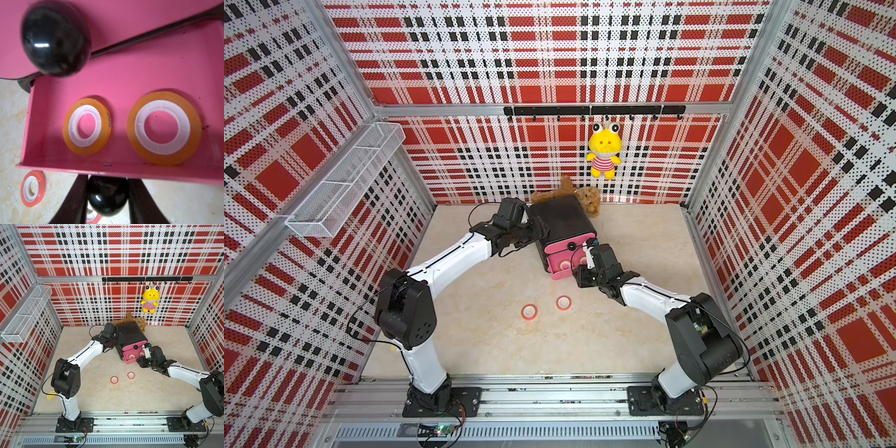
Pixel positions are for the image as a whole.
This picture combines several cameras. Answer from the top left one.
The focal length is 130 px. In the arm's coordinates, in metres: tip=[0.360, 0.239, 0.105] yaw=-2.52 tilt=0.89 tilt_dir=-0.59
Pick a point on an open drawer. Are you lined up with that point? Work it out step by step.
Open drawer: pixel (149, 64)
Where the gripper would land if it went straight down: (106, 182)
Gap right in the image ≈ 0.040 m
Gap up in the image ≈ 0.092 m
Image right, in the arm's axes = (cos(yaw), sin(yaw)) = (cos(-2.52), sin(-2.52)) = (-0.813, -0.582)
Image up, in the arm's axes = (-sin(yaw), cos(yaw)) = (0.582, -0.813)
Move = gap right × image right + gap up × image up = 0.040 × (-0.813, -0.582) + 0.092 × (0.582, -0.813) = (0.021, -0.098) m
Target = tip + move = (0.360, 0.239) + (0.021, -0.098) = (0.381, 0.141) m
Length of the move = √(0.021² + (-0.098)²) = 0.100 m
Lined up (within 0.02 m)? 0.100 ≥ 0.02, so no
